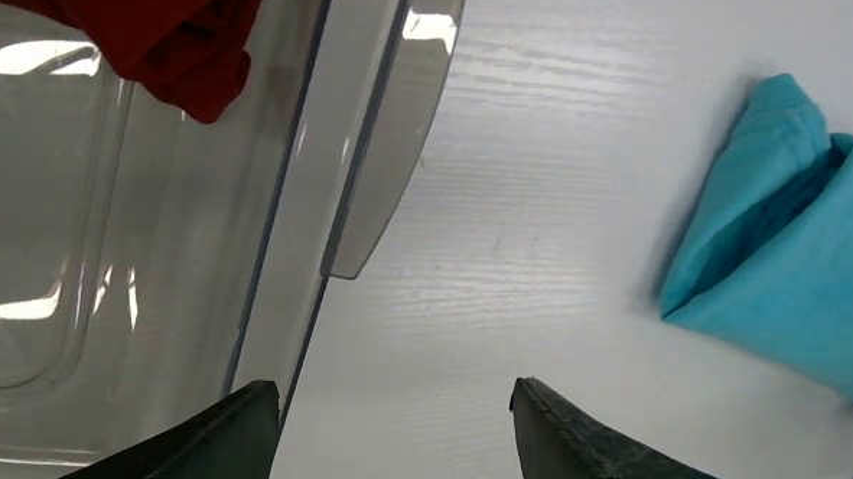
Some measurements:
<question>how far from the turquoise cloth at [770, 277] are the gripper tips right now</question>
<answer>18.9 centimetres</answer>
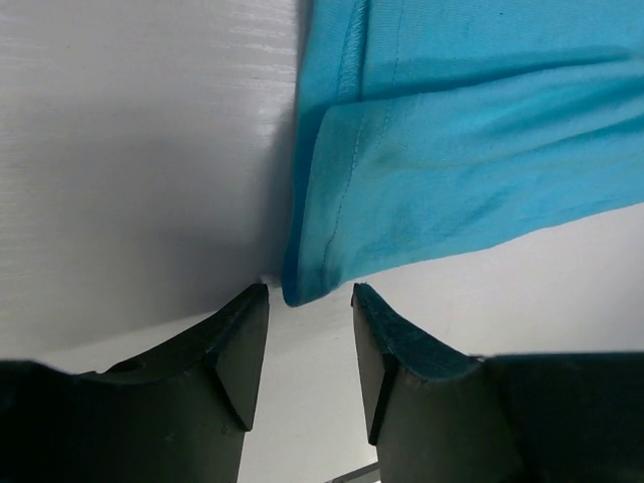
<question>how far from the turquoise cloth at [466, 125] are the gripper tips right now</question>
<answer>8.2 centimetres</answer>
